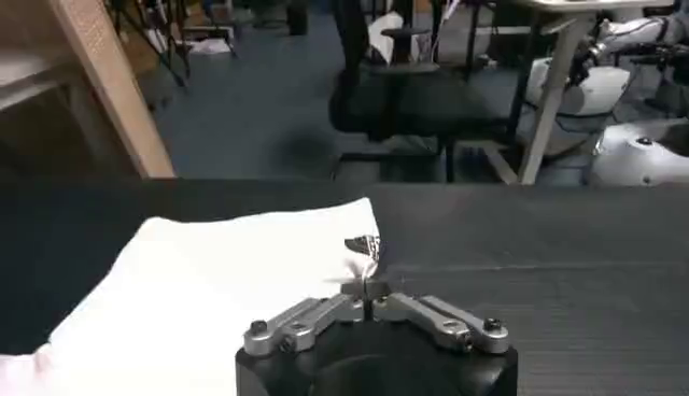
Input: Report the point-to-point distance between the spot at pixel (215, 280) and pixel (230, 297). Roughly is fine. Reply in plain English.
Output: About 2 centimeters.
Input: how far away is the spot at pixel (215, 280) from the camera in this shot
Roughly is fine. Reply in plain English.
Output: 23 centimeters from the camera.
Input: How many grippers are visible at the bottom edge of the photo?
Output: There is one gripper at the bottom edge.
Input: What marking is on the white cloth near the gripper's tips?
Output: There is a small black mark or print near the cloth's corner.
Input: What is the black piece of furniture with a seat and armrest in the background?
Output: It is a chair.
